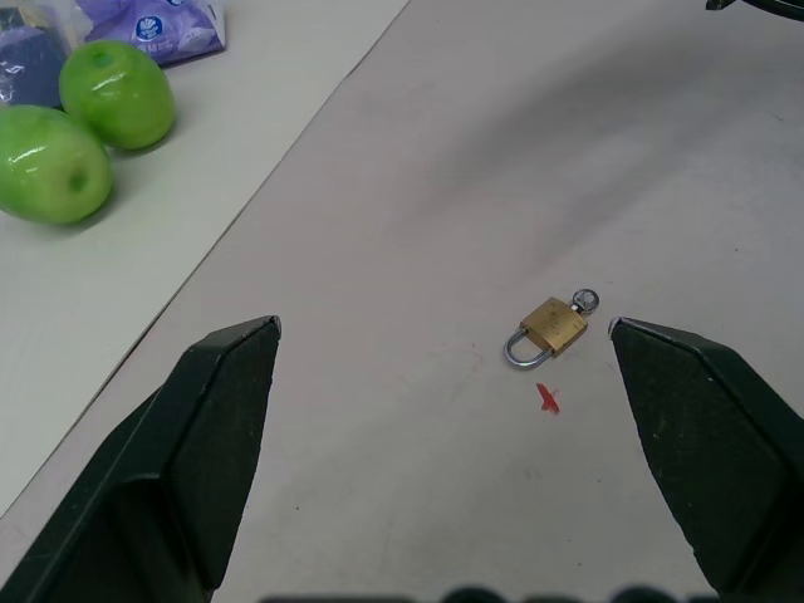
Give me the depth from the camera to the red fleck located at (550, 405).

The depth is 20.8 cm.

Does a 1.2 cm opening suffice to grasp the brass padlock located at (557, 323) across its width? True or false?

False

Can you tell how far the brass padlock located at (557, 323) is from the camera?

I'd estimate 22.6 cm.

